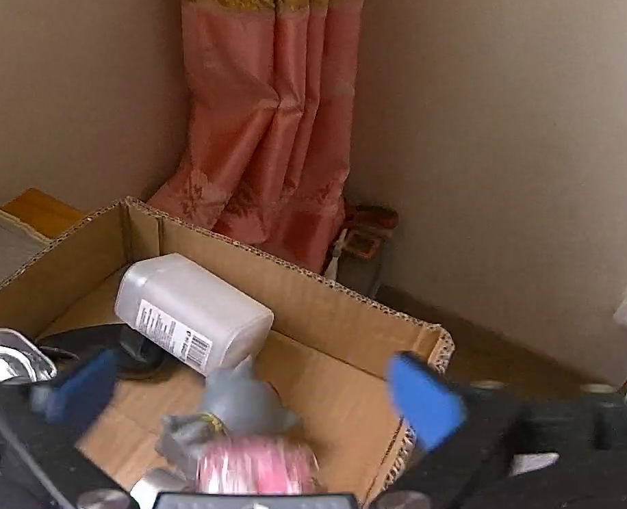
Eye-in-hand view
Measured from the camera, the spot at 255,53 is 0.603 m away.
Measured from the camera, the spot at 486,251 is 0.997 m away.
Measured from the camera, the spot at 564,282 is 0.951 m away.
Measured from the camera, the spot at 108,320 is 0.345 m away.
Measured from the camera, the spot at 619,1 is 0.637 m away.
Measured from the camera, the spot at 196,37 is 0.625 m away.
